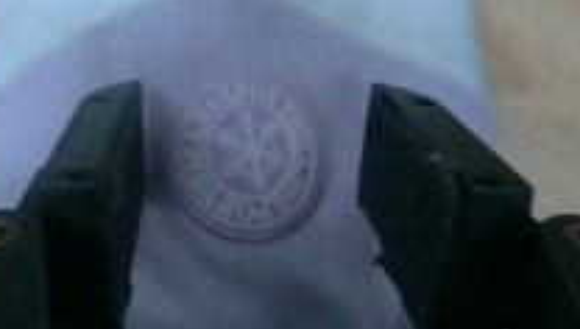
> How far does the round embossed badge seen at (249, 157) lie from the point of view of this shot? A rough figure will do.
about 4 inches
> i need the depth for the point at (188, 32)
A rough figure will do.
about 4 inches
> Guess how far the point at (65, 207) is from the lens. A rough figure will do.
about 3 inches
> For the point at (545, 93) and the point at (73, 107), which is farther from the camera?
the point at (545, 93)
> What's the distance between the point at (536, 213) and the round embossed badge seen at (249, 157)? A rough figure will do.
about 3 inches
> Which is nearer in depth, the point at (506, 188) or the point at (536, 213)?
the point at (506, 188)
